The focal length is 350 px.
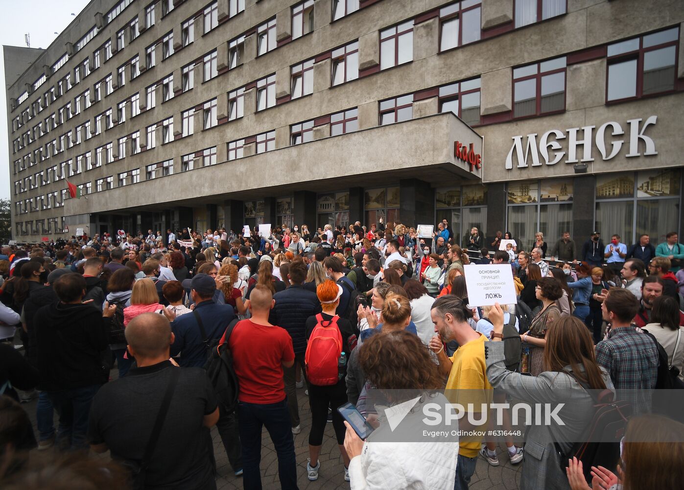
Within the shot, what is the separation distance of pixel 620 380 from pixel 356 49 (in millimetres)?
18976

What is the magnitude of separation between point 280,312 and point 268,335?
109cm

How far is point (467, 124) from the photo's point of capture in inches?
614

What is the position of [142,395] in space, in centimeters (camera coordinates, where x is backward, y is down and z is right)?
(-202, 86, -115)

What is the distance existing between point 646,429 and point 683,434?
104mm

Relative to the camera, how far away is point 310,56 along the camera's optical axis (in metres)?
19.7

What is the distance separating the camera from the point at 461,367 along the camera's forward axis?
2.62 m

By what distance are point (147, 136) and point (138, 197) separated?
5822 millimetres

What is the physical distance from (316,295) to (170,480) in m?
2.58

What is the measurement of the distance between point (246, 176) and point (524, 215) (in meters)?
14.9

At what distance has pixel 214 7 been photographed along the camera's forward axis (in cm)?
2473

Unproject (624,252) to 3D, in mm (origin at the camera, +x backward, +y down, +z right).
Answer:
(-11398, 247, 9172)

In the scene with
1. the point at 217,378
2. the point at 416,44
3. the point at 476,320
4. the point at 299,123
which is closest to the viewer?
the point at 217,378

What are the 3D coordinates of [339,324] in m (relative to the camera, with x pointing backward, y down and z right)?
(-3.60, 0.82, -0.03)

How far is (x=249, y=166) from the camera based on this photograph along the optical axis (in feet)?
67.2

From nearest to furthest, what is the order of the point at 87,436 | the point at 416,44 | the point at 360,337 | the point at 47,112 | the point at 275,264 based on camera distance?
the point at 87,436, the point at 360,337, the point at 275,264, the point at 416,44, the point at 47,112

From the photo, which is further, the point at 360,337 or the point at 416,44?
the point at 416,44

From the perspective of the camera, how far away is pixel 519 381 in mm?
2330

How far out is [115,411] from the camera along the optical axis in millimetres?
1977

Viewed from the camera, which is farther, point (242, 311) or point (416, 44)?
point (416, 44)

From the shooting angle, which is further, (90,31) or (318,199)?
(90,31)

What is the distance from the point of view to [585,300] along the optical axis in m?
6.34

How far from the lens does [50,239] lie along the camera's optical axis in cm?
4566
